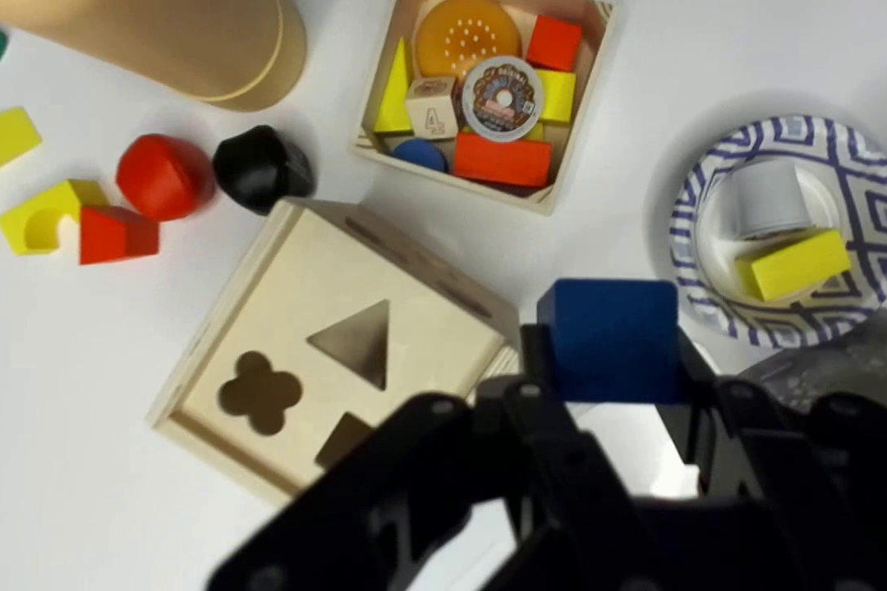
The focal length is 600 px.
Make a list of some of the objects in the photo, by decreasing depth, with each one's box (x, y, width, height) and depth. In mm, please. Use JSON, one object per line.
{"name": "red block", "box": [80, 206, 79, 59], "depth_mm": 401}
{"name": "yellow block", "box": [735, 230, 116, 72], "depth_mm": 395}
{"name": "yellow block", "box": [374, 39, 39, 94], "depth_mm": 391}
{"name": "red block", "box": [116, 134, 99, 88], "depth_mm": 391}
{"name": "black faceted object", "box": [212, 125, 103, 90], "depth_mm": 386}
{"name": "yellow block", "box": [535, 69, 41, 55], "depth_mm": 383}
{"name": "red block", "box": [526, 16, 56, 56], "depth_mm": 380}
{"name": "paper cup", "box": [731, 159, 81, 82], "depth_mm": 379}
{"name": "red block", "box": [452, 133, 100, 54], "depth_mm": 377}
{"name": "coffee pod", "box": [462, 57, 83, 86], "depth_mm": 359}
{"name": "wooden shape sorter box", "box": [149, 200, 370, 303], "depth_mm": 307}

